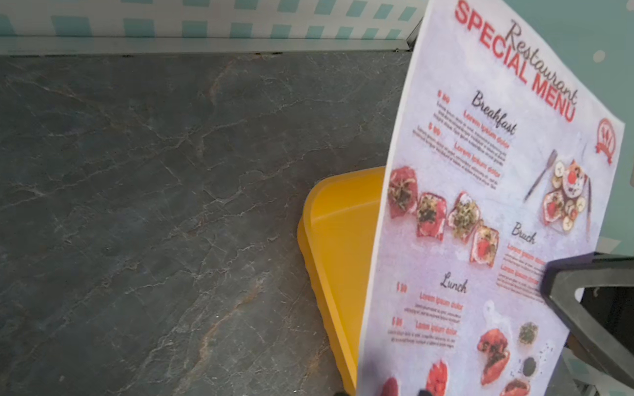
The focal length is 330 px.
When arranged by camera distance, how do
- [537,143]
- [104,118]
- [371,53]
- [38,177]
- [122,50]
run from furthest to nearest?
[371,53] → [122,50] → [104,118] → [38,177] → [537,143]

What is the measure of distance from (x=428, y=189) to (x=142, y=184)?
1.112 ft

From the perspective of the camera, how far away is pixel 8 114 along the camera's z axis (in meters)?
0.35

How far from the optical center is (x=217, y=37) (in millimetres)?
498

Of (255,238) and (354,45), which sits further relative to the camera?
(354,45)

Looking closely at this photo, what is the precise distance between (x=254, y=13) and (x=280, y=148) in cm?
18.2

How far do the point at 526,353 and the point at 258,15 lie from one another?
497 millimetres

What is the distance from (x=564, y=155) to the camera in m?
0.14

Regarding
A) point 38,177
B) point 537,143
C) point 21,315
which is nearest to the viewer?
point 537,143

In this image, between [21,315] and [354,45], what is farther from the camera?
[354,45]

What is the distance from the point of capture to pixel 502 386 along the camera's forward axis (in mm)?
133

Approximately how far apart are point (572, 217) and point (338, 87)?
1.403 ft

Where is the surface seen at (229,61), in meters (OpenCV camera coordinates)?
(-0.105, -0.161, 0.462)

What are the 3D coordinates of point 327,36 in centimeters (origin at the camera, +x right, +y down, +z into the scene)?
(2.4, -25.3, 57.9)

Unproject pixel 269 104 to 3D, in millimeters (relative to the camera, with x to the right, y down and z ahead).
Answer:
(-56, -114, 463)

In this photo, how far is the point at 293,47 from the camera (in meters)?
0.54

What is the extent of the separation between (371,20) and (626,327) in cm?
57.4

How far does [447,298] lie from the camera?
10.7cm

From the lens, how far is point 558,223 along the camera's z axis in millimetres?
137

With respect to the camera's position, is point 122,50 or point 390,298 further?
point 122,50

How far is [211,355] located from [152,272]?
9.4 centimetres

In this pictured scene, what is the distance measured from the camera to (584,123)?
0.14 m

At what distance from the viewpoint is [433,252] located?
0.10 metres
